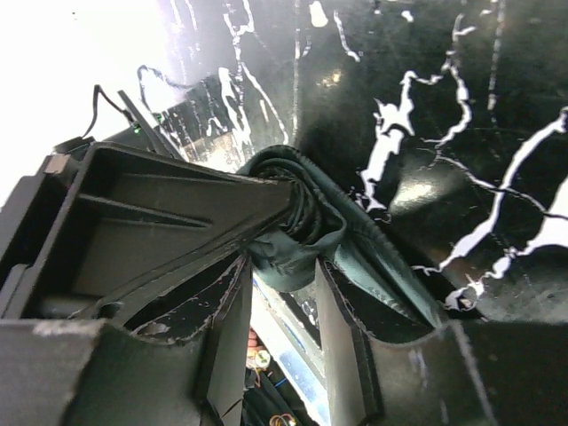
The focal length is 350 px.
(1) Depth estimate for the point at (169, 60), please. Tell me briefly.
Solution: 24.3 cm, roughly.
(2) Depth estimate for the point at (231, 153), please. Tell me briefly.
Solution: 23.9 cm, roughly.
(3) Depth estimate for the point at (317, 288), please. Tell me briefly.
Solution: 14.1 cm, roughly.
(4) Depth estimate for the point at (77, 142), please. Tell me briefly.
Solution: 46.4 cm, roughly.
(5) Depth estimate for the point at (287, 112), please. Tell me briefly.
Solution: 14.1 cm, roughly.
